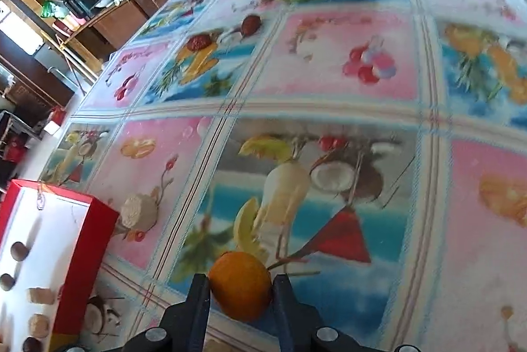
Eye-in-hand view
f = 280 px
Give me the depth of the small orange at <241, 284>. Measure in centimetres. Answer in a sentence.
The small orange at <241, 284> has a depth from the camera of 11.1 centimetres.

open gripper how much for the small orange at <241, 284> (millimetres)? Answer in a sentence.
Side to side, the width of the small orange at <241, 284> is about 30 millimetres.

